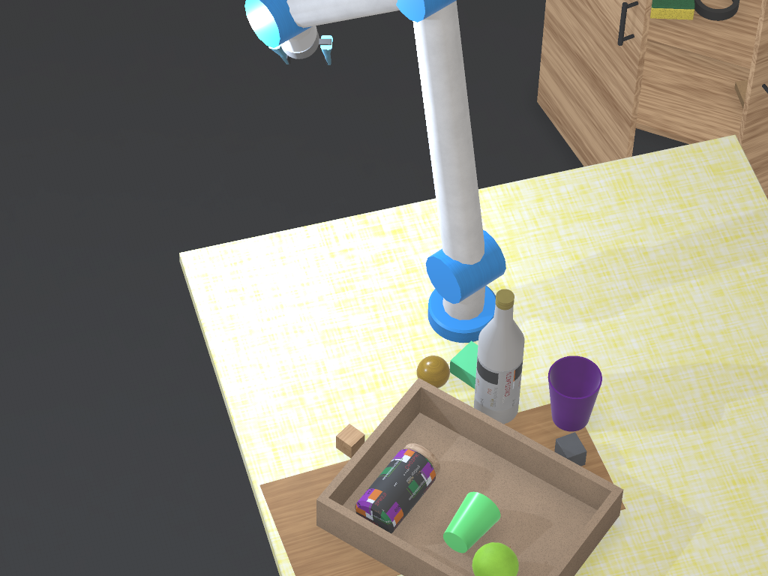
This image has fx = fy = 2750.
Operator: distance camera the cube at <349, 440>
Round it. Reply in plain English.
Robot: Approximately 4.6 m.
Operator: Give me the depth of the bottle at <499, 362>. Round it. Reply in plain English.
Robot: Estimated at 4.5 m.
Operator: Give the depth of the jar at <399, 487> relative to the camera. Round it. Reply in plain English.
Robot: It's about 4.5 m away.
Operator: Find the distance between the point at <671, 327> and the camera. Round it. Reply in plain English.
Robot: It's roughly 4.8 m from the lens.
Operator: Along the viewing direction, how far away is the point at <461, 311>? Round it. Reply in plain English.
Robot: Estimated at 4.7 m.
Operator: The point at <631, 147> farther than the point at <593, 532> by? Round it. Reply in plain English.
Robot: The point at <631, 147> is 1.3 m farther back.
